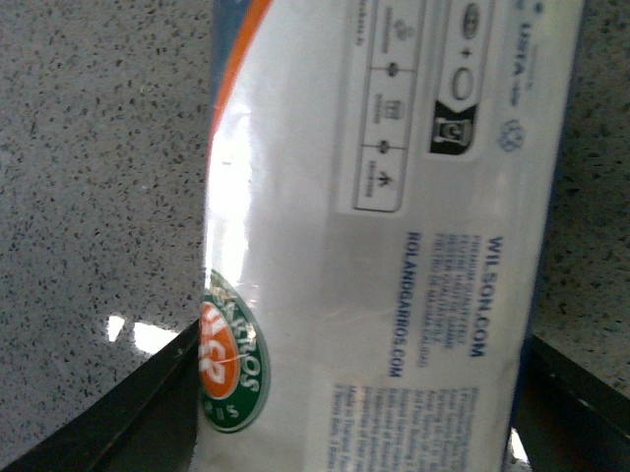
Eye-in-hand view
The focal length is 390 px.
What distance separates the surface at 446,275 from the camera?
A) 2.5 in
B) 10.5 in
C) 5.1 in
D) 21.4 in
A
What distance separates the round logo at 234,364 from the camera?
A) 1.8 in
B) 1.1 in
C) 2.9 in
C
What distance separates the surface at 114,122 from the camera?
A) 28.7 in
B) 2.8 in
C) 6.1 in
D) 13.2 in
C
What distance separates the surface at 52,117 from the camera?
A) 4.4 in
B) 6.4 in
B
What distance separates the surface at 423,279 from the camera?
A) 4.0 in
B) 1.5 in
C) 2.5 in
C
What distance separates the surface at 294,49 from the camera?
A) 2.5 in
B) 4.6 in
A
